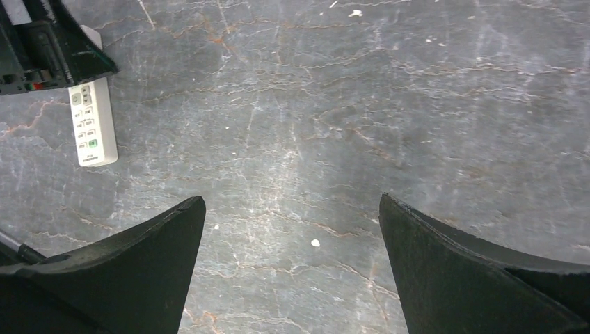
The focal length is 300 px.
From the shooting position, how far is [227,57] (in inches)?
11.50

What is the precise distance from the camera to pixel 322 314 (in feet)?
0.867

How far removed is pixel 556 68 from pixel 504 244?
0.446ft

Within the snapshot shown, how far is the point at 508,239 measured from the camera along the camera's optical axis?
0.743 feet

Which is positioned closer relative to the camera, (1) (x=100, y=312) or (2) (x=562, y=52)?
(1) (x=100, y=312)

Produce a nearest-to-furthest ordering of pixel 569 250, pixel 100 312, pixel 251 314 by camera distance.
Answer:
pixel 100 312
pixel 569 250
pixel 251 314

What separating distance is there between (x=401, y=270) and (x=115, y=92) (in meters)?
0.342

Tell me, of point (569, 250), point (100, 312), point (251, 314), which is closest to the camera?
point (100, 312)

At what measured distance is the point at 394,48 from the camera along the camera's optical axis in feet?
0.822

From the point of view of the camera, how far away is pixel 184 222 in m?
0.122

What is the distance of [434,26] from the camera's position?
24.2 cm

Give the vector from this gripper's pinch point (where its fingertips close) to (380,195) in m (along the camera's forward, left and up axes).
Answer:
(0.103, -0.074, -0.006)

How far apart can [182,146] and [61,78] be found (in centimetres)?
11.2

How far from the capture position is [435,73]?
242 mm

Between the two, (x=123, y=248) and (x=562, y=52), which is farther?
(x=562, y=52)

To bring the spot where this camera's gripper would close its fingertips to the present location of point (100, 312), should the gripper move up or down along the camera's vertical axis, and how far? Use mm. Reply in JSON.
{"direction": "down", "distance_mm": 17}

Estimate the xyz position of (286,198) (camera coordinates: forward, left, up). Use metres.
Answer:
(0.274, 0.006, -0.028)

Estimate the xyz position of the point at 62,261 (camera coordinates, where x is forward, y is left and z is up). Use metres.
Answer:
(0.071, 0.055, -0.022)

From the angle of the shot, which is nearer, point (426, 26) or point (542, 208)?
point (542, 208)

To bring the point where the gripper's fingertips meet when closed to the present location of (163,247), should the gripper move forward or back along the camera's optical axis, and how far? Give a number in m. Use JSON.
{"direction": "back", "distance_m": 0.047}

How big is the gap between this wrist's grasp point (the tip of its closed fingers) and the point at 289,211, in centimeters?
12.6

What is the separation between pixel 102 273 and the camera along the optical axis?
71 millimetres

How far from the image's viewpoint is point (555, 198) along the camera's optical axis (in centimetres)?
21.9

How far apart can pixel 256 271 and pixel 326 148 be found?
0.433 ft

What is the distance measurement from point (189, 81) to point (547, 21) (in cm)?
30.6

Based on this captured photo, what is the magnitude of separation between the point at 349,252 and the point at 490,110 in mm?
159

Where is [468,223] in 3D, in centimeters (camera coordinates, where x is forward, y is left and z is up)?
(23.4, -13.7, -4.4)
